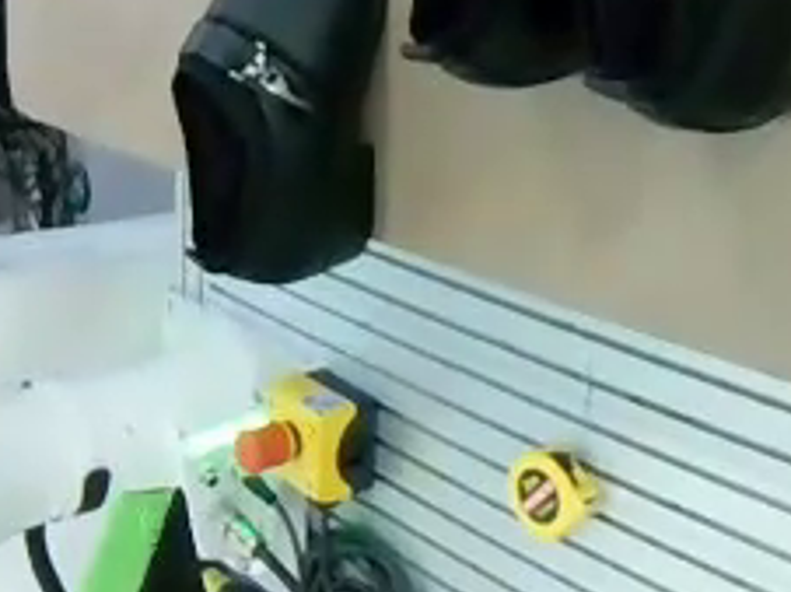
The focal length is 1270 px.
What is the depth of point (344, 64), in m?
0.682
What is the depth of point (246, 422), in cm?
102.7
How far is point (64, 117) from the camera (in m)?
1.008
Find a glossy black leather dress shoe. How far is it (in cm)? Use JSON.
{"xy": [278, 64], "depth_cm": 66.6}
